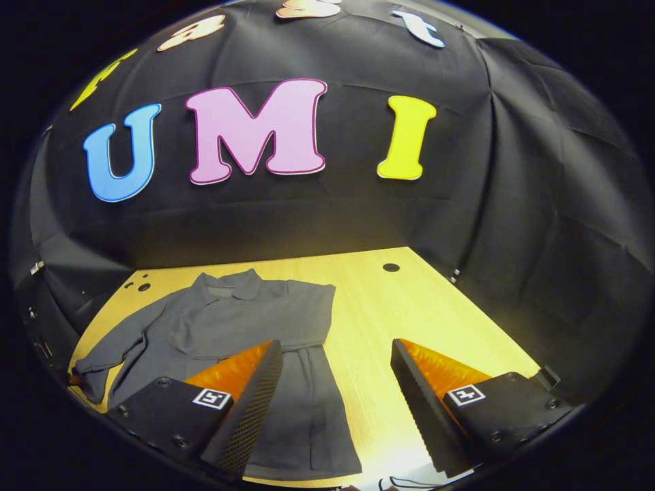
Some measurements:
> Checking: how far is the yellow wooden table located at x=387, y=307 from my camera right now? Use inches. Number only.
20.3
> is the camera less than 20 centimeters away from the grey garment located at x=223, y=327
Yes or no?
No
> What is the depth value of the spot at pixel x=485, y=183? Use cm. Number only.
71.1
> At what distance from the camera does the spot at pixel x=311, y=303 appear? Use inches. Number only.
20.5
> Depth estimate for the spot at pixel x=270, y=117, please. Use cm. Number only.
44.8
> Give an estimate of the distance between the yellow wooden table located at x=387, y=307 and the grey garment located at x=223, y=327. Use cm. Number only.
39.7
